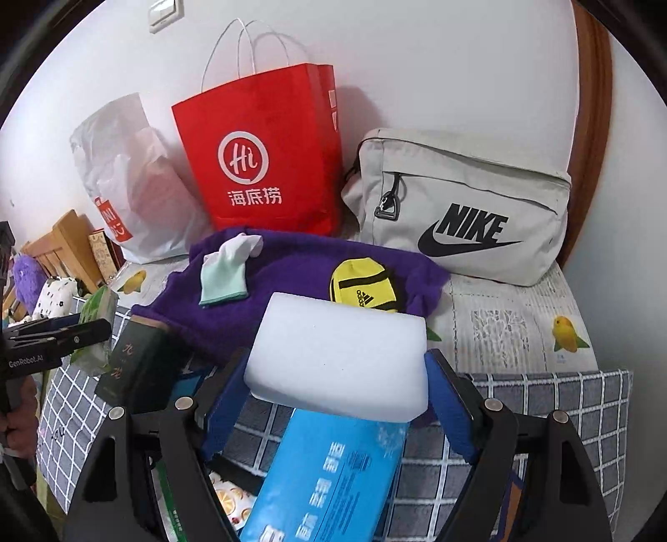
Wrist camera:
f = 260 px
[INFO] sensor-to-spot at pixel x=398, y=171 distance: 30.2 centimetres
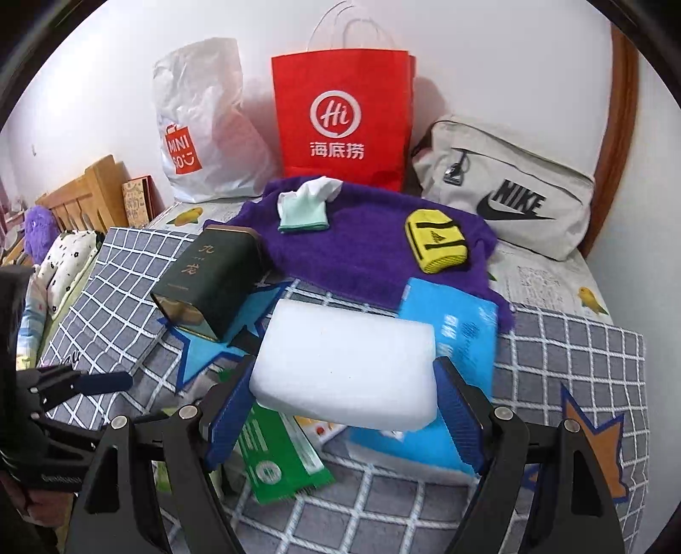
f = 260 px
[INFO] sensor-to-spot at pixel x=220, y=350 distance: 24.0 centimetres
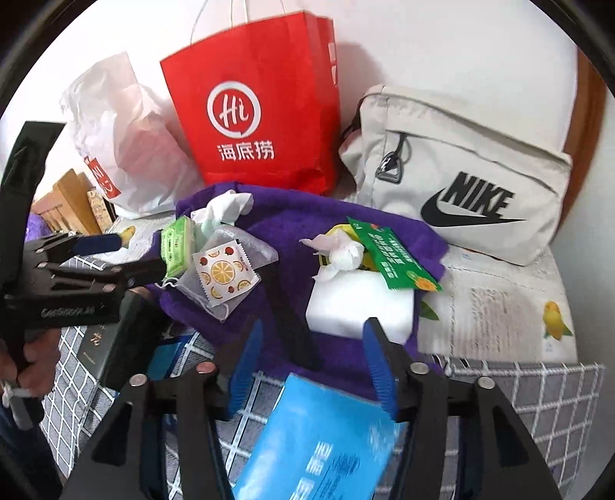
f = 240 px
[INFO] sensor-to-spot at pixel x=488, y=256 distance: 26.1 centimetres
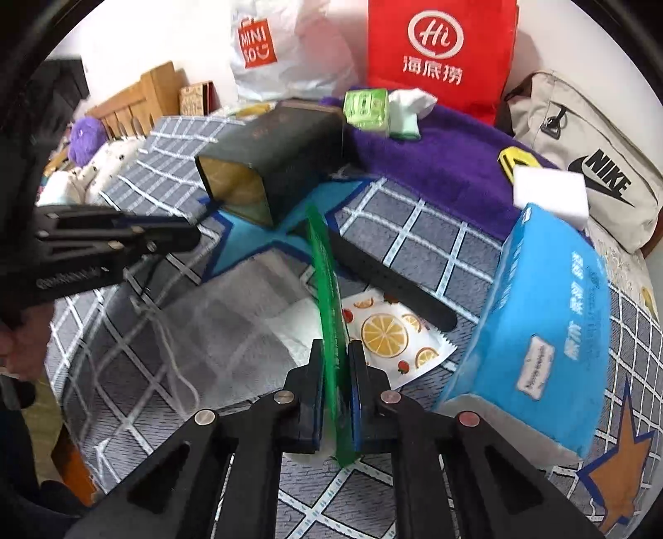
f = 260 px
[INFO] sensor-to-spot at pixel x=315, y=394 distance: 8.4 centimetres
